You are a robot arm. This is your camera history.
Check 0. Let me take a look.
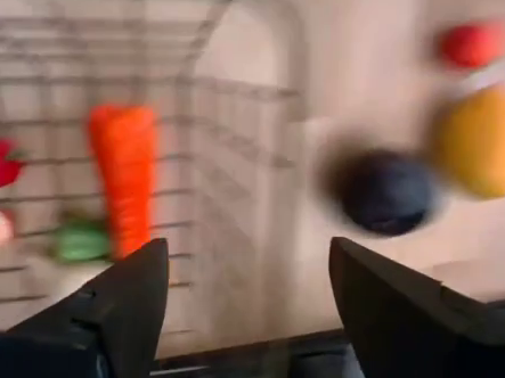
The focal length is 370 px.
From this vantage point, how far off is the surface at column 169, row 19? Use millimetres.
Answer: 227 millimeters
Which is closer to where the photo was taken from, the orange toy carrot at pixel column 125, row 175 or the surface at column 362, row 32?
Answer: The orange toy carrot at pixel column 125, row 175
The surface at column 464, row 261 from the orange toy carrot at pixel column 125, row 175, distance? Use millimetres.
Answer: 320 millimeters
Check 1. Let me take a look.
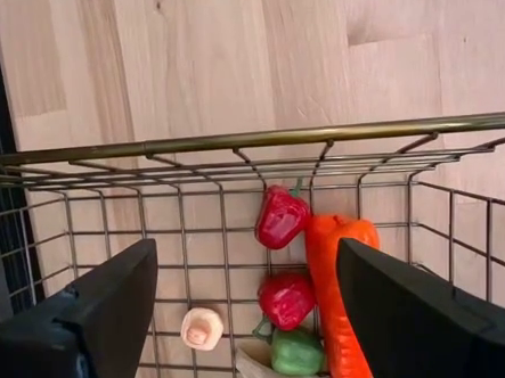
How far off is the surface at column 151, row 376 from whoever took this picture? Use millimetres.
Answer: 277 millimeters
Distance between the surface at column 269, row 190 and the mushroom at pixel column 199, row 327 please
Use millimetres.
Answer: 105 millimeters
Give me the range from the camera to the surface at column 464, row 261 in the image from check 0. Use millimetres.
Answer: 366 millimeters
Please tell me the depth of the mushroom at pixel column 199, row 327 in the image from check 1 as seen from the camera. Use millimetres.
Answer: 250 millimeters
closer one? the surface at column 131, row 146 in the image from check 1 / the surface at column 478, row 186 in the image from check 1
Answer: The surface at column 131, row 146 in the image from check 1
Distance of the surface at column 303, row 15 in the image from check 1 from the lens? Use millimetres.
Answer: 230 millimeters
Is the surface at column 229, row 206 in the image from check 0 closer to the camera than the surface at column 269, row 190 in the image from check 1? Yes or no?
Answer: No
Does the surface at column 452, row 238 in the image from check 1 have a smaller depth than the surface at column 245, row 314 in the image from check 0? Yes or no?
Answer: Yes
